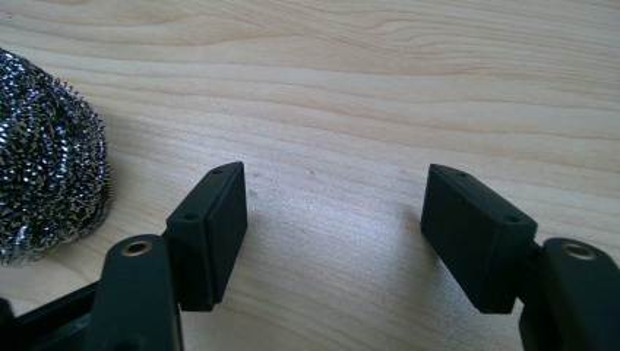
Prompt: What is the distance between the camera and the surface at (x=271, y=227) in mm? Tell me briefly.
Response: The surface at (x=271, y=227) lies at roughly 108 millimetres from the camera.

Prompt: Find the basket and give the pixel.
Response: I don't see the basket anywhere in the frame.

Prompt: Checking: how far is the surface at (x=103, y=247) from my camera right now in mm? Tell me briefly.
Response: In camera coordinates, the surface at (x=103, y=247) has a depth of 104 millimetres.

